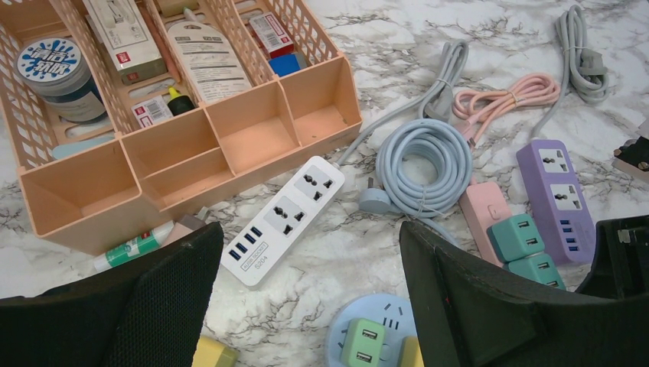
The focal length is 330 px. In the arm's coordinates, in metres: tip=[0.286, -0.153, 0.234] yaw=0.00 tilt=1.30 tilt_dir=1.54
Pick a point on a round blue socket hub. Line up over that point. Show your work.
Round blue socket hub: at (382, 307)
Spot straight below the gripper: (296, 290)
Error right in the picture ≈ 0.084 m
Error up in the picture ≈ -0.019 m
Picture right, in the arm's axes = (cos(yaw), sin(yaw)) = (cos(0.00), sin(0.00)) = (1.000, 0.000)
Picture up, in the arm's axes = (-sin(yaw), cos(yaw)) = (0.000, 1.000)
Move = error right × picture right + error up × picture up = 0.084 × (1.000, 0.000) + (-0.019) × (0.000, 1.000) = (0.084, -0.019) m
Target = tip + move = (0.286, -0.153) + (0.084, -0.019) = (0.370, -0.172) m
Length of the move = √(0.084² + (-0.019)²) = 0.086 m
Lined up before the move (within 0.02 m)? 0.086 ≥ 0.02, so no
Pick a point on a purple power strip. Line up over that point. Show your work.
Purple power strip: at (559, 209)
Spot straight below the gripper: (296, 290)
Error right in the picture ≈ 0.308 m
Error up in the picture ≈ 0.089 m
Picture right, in the arm's axes = (cos(yaw), sin(yaw)) = (cos(0.00), sin(0.00)) = (1.000, 0.000)
Picture up, in the arm's axes = (-sin(yaw), cos(yaw)) = (0.000, 1.000)
Move = error right × picture right + error up × picture up = 0.308 × (1.000, 0.000) + 0.089 × (0.000, 1.000) = (0.308, 0.089) m
Target = tip + move = (0.286, -0.153) + (0.308, 0.089) = (0.594, -0.064) m
Length of the move = √(0.308² + 0.089²) = 0.321 m
Lined up before the move (within 0.02 m)? 0.321 ≥ 0.02, so no
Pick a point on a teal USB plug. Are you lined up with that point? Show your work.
Teal USB plug: at (514, 237)
Spot straight below the gripper: (296, 290)
Error right in the picture ≈ 0.213 m
Error up in the picture ≈ 0.043 m
Picture right, in the arm's axes = (cos(yaw), sin(yaw)) = (cos(0.00), sin(0.00)) = (1.000, 0.000)
Picture up, in the arm's axes = (-sin(yaw), cos(yaw)) = (0.000, 1.000)
Move = error right × picture right + error up × picture up = 0.213 × (1.000, 0.000) + 0.043 × (0.000, 1.000) = (0.213, 0.043) m
Target = tip + move = (0.286, -0.153) + (0.213, 0.043) = (0.499, -0.110) m
Length of the move = √(0.213² + 0.043²) = 0.217 m
Lined up (within 0.02 m)? 0.217 ≥ 0.02, so no
